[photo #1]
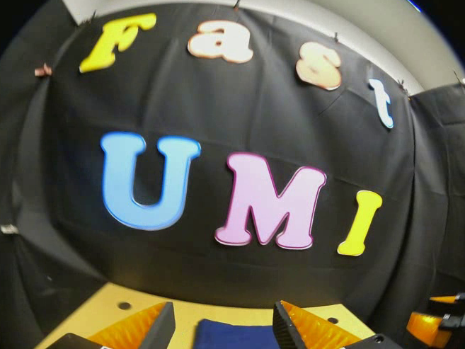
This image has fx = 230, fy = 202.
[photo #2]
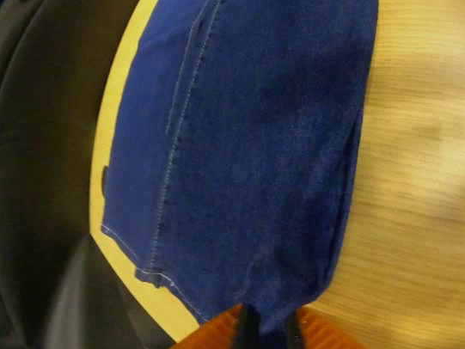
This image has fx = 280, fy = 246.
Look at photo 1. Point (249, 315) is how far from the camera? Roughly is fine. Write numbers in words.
Sixty-six centimetres
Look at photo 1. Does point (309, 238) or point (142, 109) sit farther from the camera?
Point (309, 238)
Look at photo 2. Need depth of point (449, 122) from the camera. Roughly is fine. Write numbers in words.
Eight centimetres
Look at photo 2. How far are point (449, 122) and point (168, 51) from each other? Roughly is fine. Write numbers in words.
Twenty centimetres
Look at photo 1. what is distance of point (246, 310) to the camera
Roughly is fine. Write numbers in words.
Sixty-nine centimetres
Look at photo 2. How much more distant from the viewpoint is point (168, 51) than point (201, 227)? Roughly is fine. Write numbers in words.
Three centimetres
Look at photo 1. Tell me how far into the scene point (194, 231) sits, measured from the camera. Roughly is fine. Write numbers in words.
Sixty-six centimetres
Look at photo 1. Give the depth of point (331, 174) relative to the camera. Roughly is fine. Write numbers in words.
Seventy-one centimetres
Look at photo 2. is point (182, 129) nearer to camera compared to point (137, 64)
Yep
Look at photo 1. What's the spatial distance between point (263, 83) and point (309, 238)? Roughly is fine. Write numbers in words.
Fifty-nine centimetres
